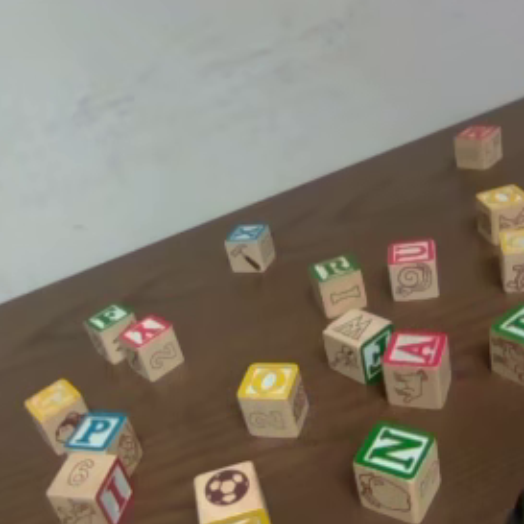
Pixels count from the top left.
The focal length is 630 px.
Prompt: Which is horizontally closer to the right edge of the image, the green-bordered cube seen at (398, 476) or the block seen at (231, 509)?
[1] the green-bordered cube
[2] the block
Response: 1

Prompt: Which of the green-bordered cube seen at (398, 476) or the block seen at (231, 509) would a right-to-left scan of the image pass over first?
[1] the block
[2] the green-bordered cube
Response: 2

